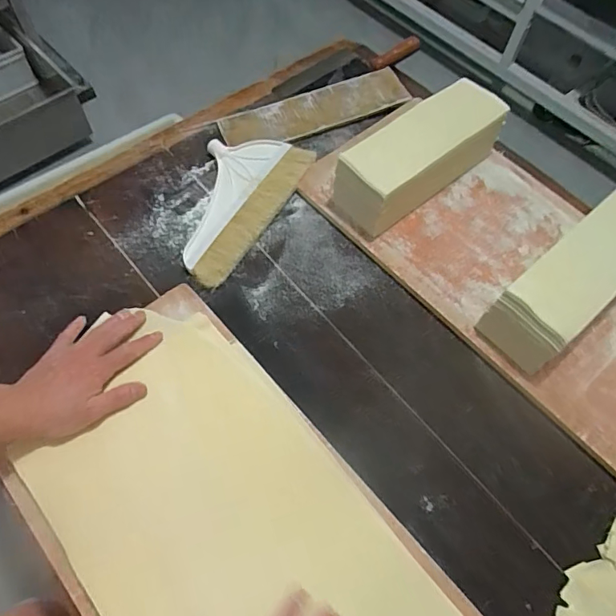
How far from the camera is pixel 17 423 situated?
48.1 centimetres

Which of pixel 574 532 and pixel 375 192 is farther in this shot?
pixel 375 192

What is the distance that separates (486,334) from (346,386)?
20.4 centimetres

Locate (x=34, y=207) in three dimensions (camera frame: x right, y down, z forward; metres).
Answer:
(-0.411, -0.152, 0.726)

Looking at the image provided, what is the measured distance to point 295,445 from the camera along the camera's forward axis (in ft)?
1.929

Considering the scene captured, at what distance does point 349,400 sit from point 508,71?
1977mm

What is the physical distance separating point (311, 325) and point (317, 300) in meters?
0.044

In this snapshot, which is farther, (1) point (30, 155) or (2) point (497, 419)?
(1) point (30, 155)

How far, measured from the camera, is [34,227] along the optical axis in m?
0.714

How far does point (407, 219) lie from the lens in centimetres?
73.2

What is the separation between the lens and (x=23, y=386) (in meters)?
0.516

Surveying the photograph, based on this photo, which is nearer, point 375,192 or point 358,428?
point 358,428

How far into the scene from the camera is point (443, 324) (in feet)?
2.173

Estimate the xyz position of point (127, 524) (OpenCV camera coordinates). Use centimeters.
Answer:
(-21.2, 25.3, 56.5)

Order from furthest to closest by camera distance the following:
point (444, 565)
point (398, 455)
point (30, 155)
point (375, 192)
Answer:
point (30, 155), point (375, 192), point (398, 455), point (444, 565)

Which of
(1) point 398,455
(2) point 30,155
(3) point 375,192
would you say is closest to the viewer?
(1) point 398,455

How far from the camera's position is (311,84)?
88.1 cm

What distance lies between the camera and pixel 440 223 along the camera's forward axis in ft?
2.411

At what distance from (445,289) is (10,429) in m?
0.548

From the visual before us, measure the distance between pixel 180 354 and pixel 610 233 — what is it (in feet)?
1.869

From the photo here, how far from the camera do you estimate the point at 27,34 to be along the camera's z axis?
5.422 ft

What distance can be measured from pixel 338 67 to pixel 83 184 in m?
0.507

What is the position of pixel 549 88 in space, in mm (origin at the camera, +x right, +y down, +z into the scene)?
(1015, -923, 2029)
